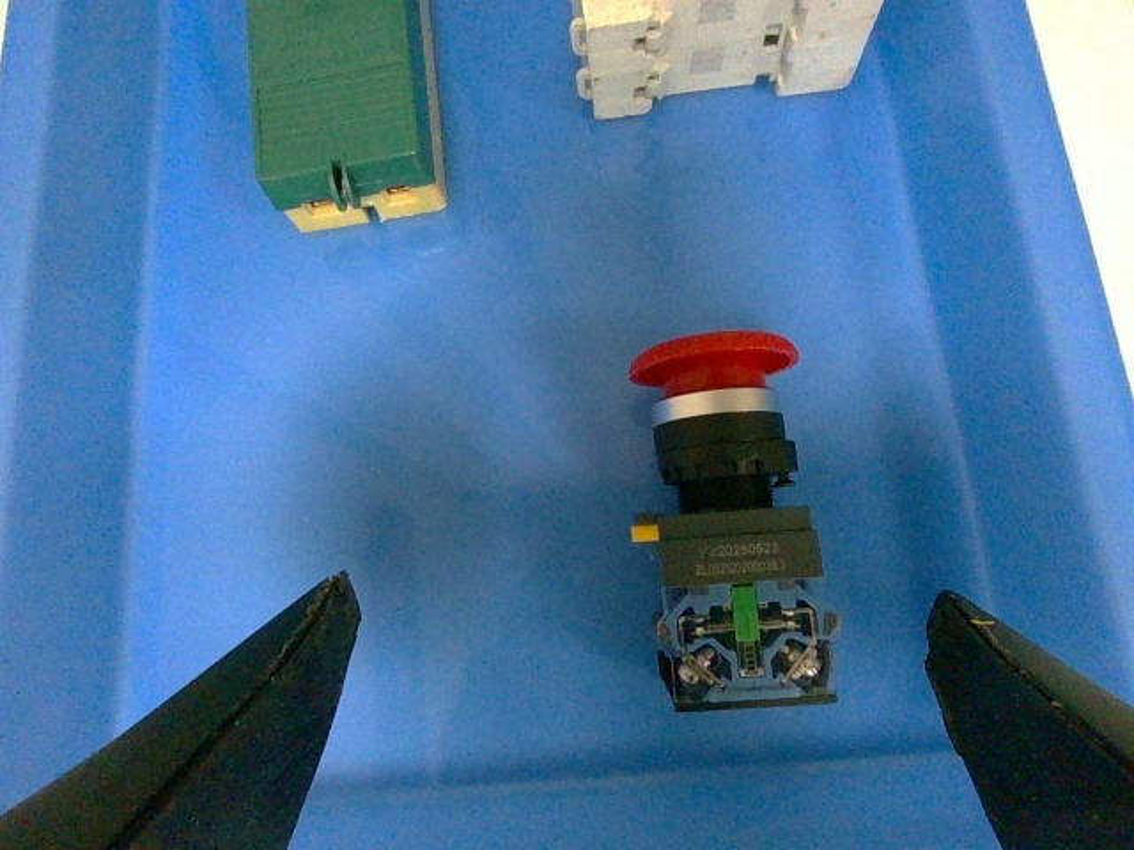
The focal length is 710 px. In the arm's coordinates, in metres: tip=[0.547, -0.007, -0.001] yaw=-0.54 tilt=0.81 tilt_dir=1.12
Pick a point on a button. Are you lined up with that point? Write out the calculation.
Button: pixel (736, 549)
Spot straight below the gripper: (625, 609)
Error right in the picture: about 0.022 m
Error up in the picture: about 0.010 m
Picture right, in the arm's axes = (cos(yaw), sin(yaw)) = (cos(-0.54), sin(-0.54)) = (0.858, -0.514)
Picture up, in the arm's axes = (-sin(yaw), cos(yaw)) = (0.514, 0.858)
Move = error right * picture right + error up * picture up = 0.022 * (0.858, -0.514) + 0.010 * (0.514, 0.858) = (0.024, -0.003) m
New position = tip + move = (0.547, -0.007) + (0.024, -0.003) = (0.571, -0.010) m
Length of the move = sqrt(0.024^2 + (-0.003)^2) = 0.024 m
Lined up (within 0.02 m)? 0.024 >= 0.02, so no
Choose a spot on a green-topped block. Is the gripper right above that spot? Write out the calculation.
Green-topped block: pixel (342, 107)
Spot straight below the gripper: (625, 609)
Error right in the picture: about -0.071 m
Error up in the picture: about 0.121 m
Picture right, in the arm's axes = (cos(yaw), sin(yaw)) = (cos(-0.54), sin(-0.54)) = (0.858, -0.514)
Picture up, in the arm's axes = (-sin(yaw), cos(yaw)) = (0.514, 0.858)
Move = error right * picture right + error up * picture up = -0.071 * (0.858, -0.514) + 0.121 * (0.514, 0.858) = (0.001, 0.140) m
New position = tip + move = (0.547, -0.007) + (0.001, 0.140) = (0.548, 0.133) m
Length of the move = sqrt(0.001^2 + 0.140^2) = 0.140 m
Lined up (within 0.02 m)? 0.140 >= 0.02, so no
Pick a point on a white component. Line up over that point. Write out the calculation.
White component: pixel (723, 50)
Spot straight below the gripper: (625, 609)
Error right in the picture: about 0.026 m
Error up in the picture: about 0.141 m
Picture right, in the arm's axes = (cos(yaw), sin(yaw)) = (cos(-0.54), sin(-0.54)) = (0.858, -0.514)
Picture up, in the arm's axes = (-sin(yaw), cos(yaw)) = (0.514, 0.858)
Move = error right * picture right + error up * picture up = 0.026 * (0.858, -0.514) + 0.141 * (0.514, 0.858) = (0.095, 0.108) m
New position = tip + move = (0.547, -0.007) + (0.095, 0.108) = (0.642, 0.101) m
Length of the move = sqrt(0.095^2 + 0.108^2) = 0.144 m
Lined up before moving (within 0.02 m)? 0.144 >= 0.02, so no
